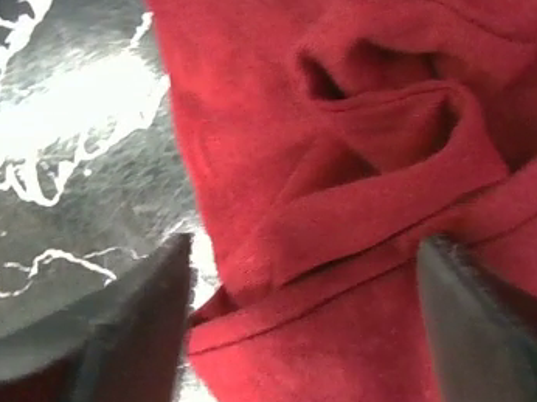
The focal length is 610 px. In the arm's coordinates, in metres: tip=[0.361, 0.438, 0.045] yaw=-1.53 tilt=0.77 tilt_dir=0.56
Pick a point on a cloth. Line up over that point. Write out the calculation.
Cloth: pixel (491, 17)
Going straight down, the gripper lands at: (306, 247)
Gap right in the picture ≈ 0.042 m
Gap up in the picture ≈ 0.053 m
Picture right, in the arm's axes = (cos(yaw), sin(yaw)) = (cos(-1.53), sin(-1.53)) = (0.041, -0.999)
Picture up, in the arm's axes = (-sin(yaw), cos(yaw)) = (0.999, 0.041)
Move = gap right × picture right + gap up × picture up = 0.042 × (0.041, -0.999) + 0.053 × (0.999, 0.041) = (0.055, -0.040) m
Goal = tip + move = (0.361, 0.438) + (0.055, -0.040) = (0.416, 0.398) m
Distance to move = √(0.055² + (-0.040)²) = 0.068 m
Already lined up (within 0.02 m)? 0.068 ≥ 0.02, so no
